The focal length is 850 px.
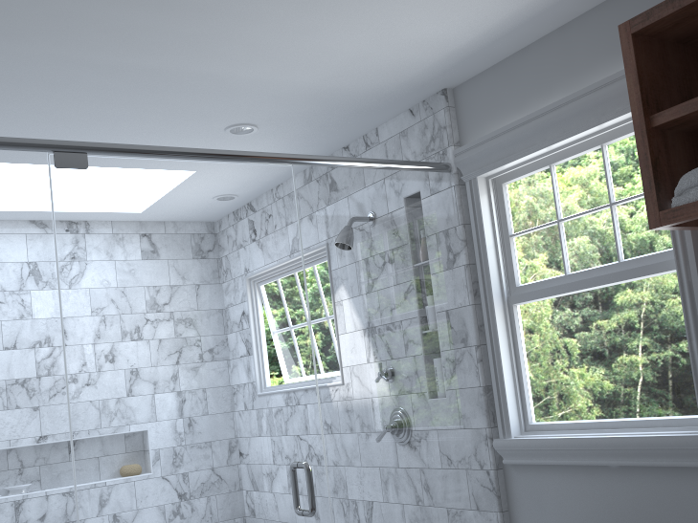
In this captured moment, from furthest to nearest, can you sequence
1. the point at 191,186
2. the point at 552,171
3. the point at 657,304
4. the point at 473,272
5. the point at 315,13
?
the point at 657,304 > the point at 191,186 > the point at 473,272 > the point at 552,171 > the point at 315,13

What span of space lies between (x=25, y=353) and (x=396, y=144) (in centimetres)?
417

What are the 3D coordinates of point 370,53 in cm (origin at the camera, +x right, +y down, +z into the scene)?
(8, -73, 302)

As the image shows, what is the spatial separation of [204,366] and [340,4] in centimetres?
496

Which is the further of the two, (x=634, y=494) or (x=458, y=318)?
(x=458, y=318)

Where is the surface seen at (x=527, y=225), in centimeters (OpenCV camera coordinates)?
(336, -69, 1592)

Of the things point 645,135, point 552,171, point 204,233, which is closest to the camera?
point 645,135

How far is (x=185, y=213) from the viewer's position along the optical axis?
7.84 m

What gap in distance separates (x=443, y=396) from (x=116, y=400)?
255 centimetres

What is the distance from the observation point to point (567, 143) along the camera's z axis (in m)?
2.96

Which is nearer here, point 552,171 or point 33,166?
point 552,171

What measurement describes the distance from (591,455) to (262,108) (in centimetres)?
184

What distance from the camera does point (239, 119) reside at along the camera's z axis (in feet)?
11.7

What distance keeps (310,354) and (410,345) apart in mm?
955

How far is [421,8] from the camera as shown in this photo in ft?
8.86

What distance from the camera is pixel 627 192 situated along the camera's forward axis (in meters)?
15.1

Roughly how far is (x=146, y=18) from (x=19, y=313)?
4867 millimetres

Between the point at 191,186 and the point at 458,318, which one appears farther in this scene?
the point at 191,186

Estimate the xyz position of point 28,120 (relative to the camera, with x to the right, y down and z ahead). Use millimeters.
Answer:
(-1222, -535, 3329)

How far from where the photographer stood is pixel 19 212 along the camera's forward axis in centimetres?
728

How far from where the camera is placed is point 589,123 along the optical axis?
2.81m

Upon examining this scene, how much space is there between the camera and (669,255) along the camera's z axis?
266cm

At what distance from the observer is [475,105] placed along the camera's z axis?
11.0 ft
